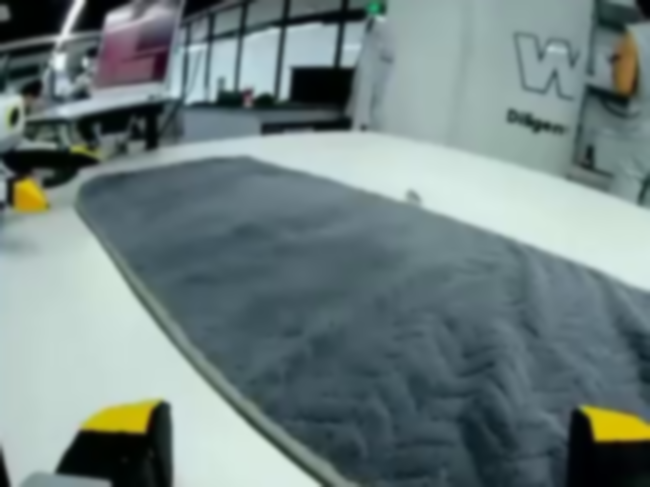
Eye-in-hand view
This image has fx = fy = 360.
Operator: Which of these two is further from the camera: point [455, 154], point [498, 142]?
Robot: point [498, 142]
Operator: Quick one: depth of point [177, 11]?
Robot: 0.584 m
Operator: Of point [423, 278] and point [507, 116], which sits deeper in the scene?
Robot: point [507, 116]
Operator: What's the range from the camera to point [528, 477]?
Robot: 0.107 m
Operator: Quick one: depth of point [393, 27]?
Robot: 2.561 m
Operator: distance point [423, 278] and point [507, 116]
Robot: 2.657 m
